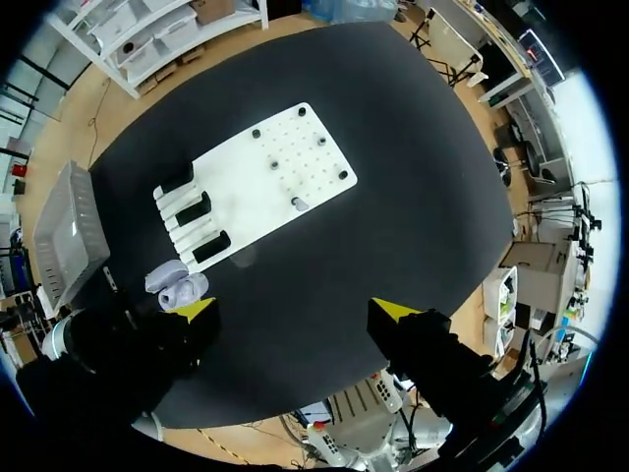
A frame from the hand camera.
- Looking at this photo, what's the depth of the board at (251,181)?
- About 29 cm
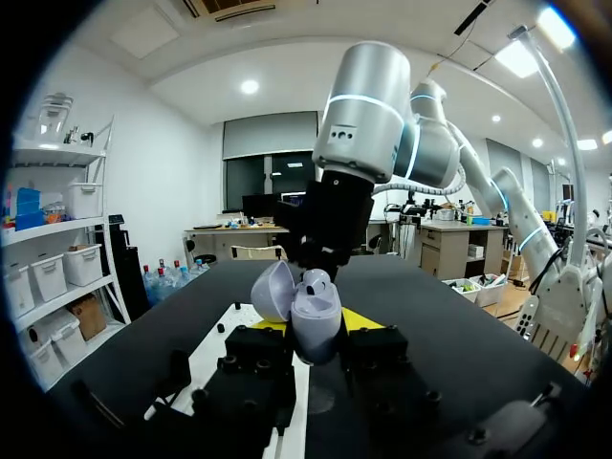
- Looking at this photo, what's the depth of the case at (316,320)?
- About 9 cm
